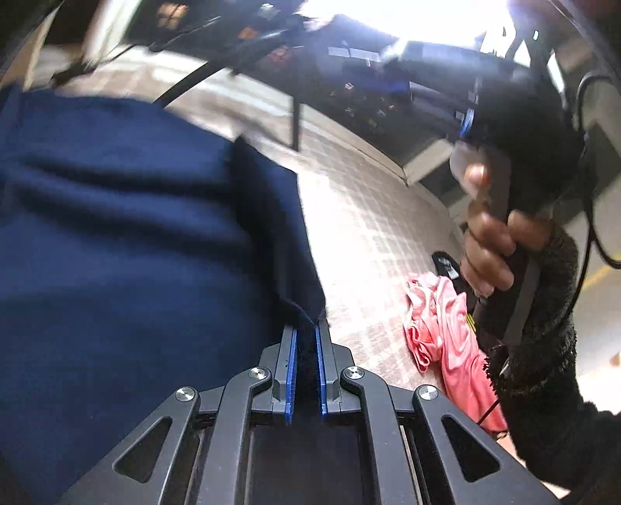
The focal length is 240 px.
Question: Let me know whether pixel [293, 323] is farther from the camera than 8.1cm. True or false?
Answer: true

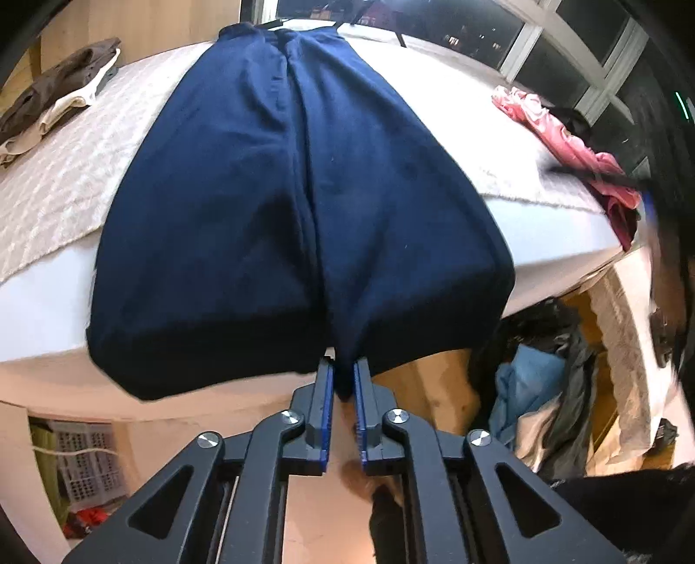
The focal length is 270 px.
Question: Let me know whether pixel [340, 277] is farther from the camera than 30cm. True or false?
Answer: false

